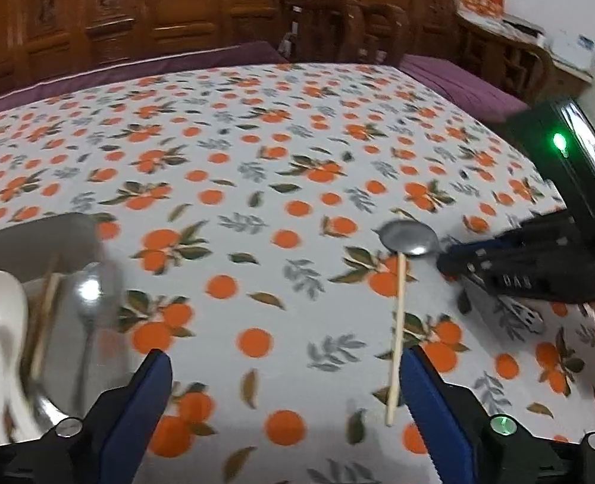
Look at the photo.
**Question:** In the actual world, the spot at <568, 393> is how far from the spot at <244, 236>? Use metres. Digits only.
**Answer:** 0.282

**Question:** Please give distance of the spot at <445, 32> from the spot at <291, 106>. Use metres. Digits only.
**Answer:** 1.309

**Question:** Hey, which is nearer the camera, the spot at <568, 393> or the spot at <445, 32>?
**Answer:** spot at <568, 393>

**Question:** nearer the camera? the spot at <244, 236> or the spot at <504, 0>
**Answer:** spot at <244, 236>

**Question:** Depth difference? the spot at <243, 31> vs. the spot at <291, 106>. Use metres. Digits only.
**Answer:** 0.627

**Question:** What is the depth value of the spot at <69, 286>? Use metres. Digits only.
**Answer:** 0.226

